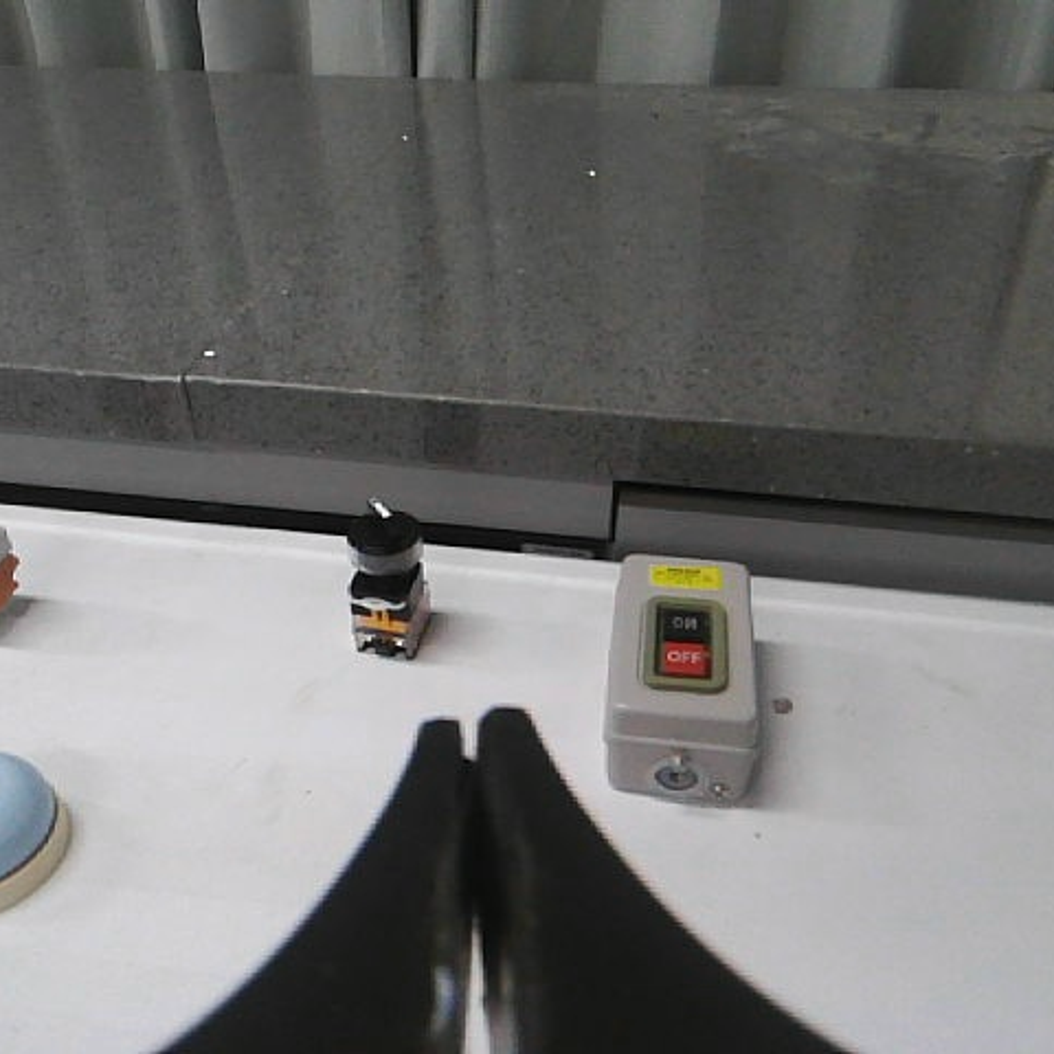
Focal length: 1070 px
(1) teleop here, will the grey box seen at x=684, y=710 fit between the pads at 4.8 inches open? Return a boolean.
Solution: True
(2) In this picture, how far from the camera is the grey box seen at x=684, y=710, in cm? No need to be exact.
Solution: Approx. 40 centimeters
